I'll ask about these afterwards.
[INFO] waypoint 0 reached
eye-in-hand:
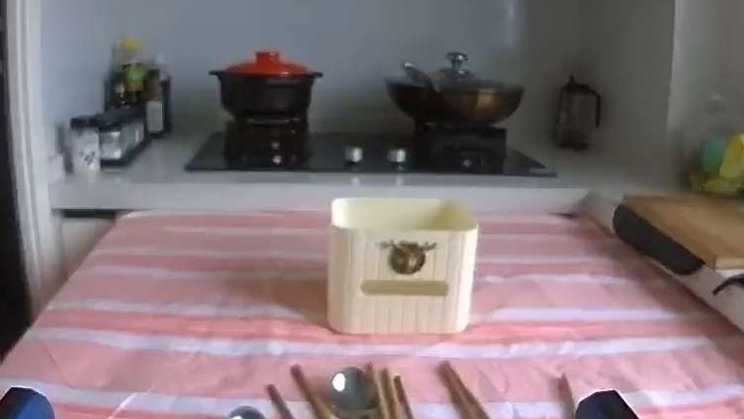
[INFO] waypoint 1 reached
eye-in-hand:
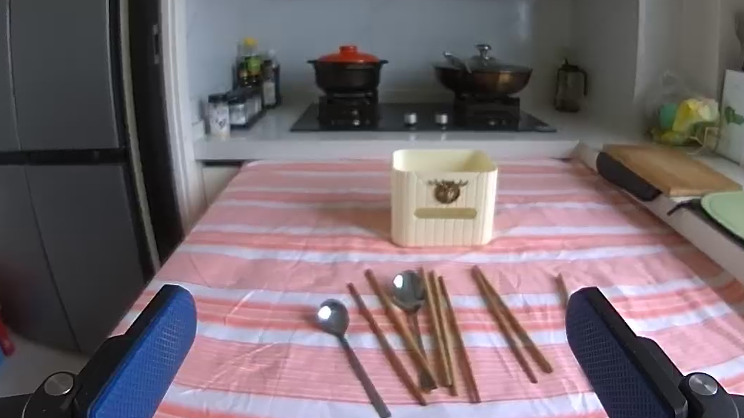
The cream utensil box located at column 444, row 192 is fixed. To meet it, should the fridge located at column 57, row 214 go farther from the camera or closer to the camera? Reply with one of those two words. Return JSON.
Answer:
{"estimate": "closer"}
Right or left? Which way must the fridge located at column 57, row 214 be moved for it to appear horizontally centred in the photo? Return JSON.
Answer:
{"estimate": "right"}
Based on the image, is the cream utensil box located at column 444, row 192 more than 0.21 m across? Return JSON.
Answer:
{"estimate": false}
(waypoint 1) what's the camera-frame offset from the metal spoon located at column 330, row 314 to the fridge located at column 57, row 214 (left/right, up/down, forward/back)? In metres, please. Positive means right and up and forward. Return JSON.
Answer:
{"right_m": -0.932, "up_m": 0.017, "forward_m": 0.596}
